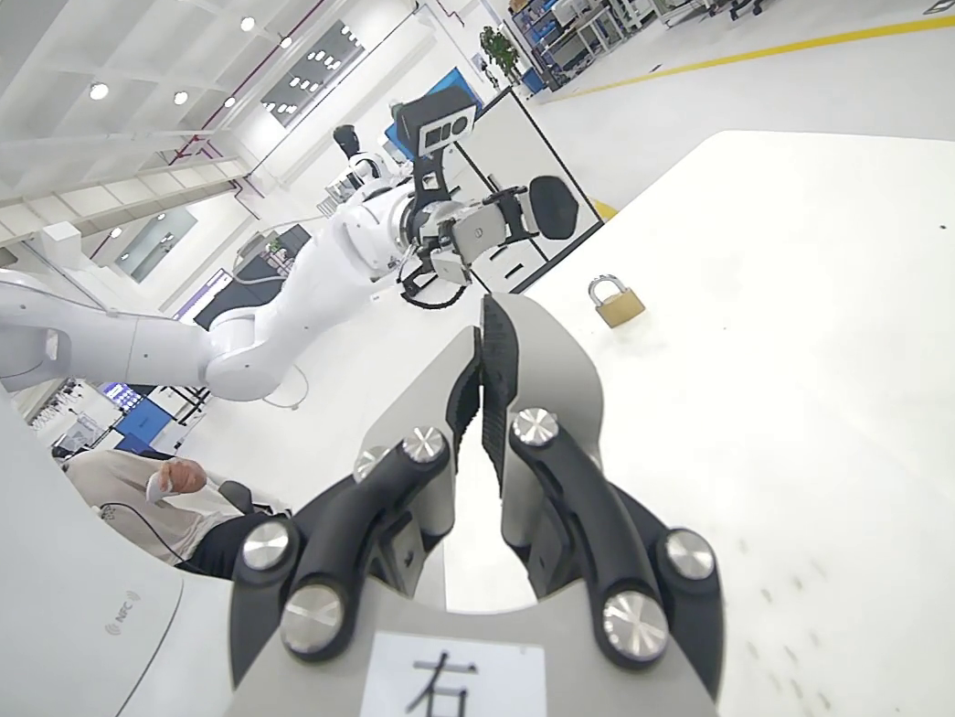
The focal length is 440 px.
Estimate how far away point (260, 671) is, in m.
0.055
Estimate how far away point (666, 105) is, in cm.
305.0
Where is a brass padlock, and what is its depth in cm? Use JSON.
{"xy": [620, 306], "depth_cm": 48.4}
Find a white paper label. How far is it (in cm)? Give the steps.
Position in the image: (434, 692)
Edge pixels: (366, 686), (545, 703)
Size in pixels = sqrt((545 - 366)**2 + (703 - 686)**2) = 180 px
True size ~ 2.2 cm
Distance from the camera = focal length * true size / size in pixels = 440 * 2.2 / 180 = 5.4 cm
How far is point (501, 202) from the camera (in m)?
0.388
